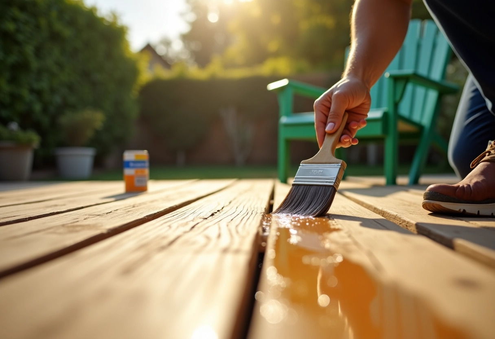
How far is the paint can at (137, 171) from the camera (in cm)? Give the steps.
Edge pixels: (136, 150), (136, 192)
Real size ≈ 21.5 cm
Size in pixels = 192 - 150 = 42 px
Focal length ≈ 370 px
Depth = focal length × real size / size in pixels = 370 × 21.5 / 42 = 189.4 cm
